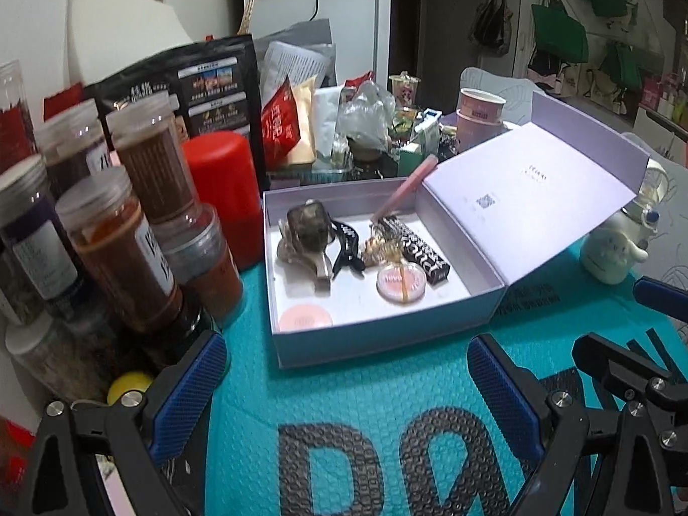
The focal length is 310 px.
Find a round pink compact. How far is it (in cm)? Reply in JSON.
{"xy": [399, 283], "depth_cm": 33.3}
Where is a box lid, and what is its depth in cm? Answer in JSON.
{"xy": [536, 187], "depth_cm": 32.0}
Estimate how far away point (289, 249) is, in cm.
35.1
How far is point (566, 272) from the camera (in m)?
0.361
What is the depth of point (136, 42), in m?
0.321
